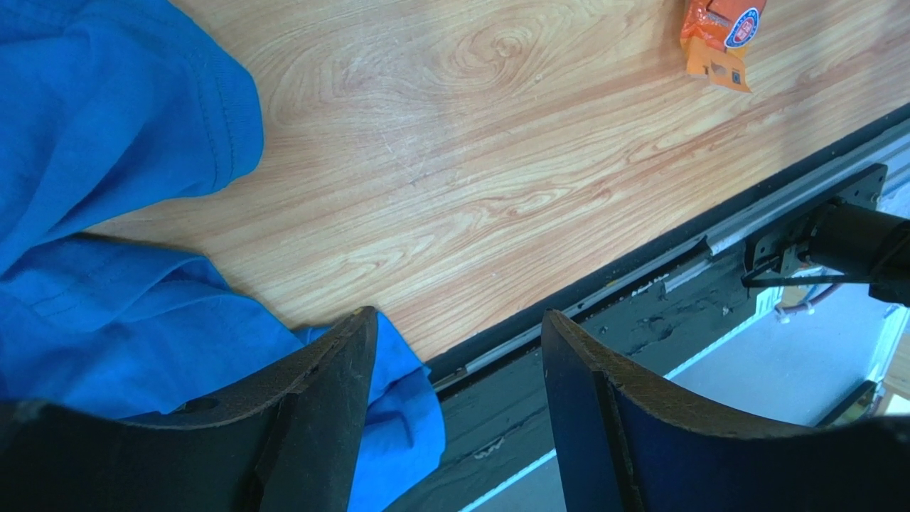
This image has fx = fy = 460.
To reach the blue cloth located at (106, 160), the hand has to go left.
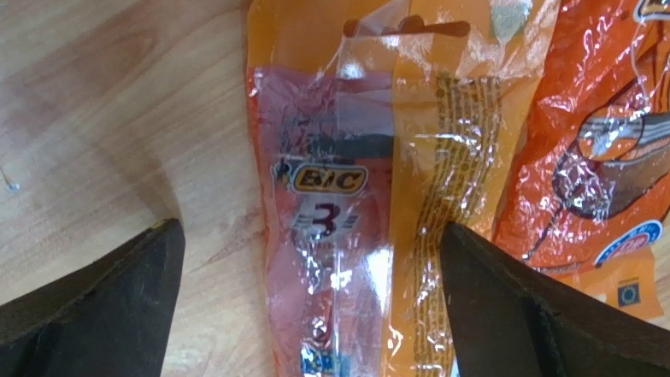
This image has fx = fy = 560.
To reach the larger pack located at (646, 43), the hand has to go right.
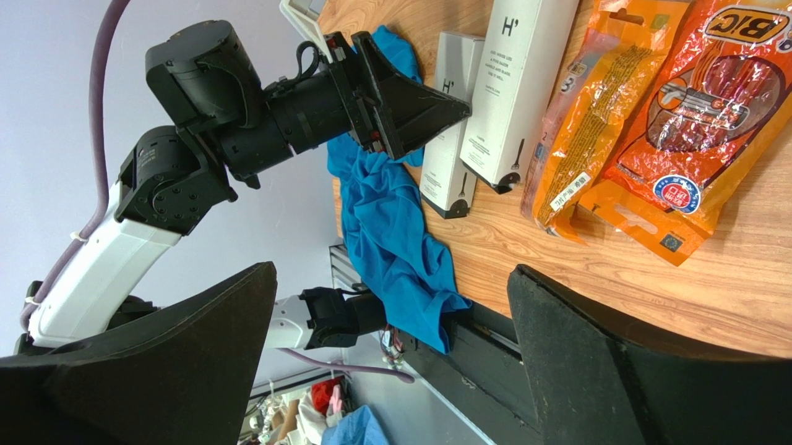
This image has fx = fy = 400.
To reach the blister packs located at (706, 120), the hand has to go right.
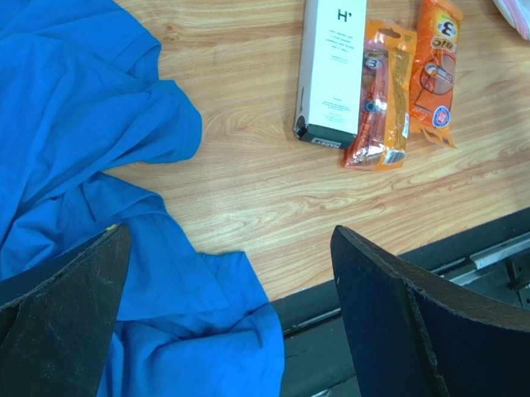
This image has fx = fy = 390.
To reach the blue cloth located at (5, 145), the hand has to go left.
